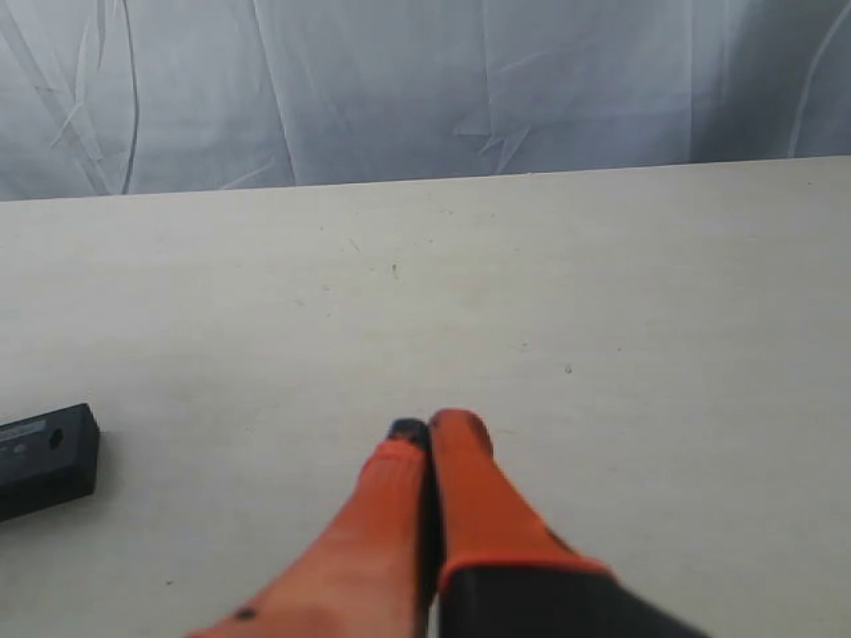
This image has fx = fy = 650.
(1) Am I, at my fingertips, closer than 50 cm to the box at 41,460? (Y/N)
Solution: Y
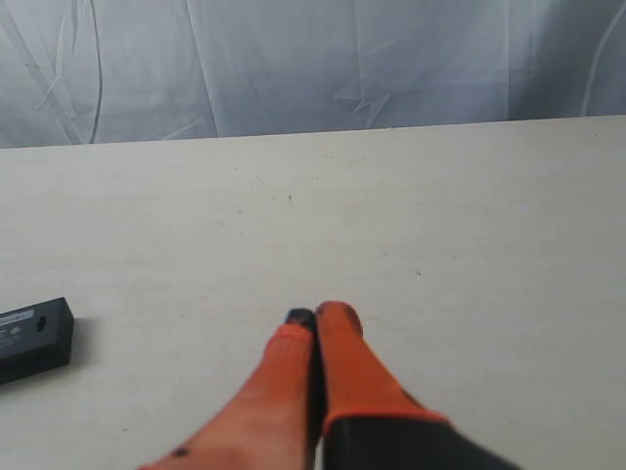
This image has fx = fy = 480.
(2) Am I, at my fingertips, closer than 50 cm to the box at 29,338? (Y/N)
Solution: Y
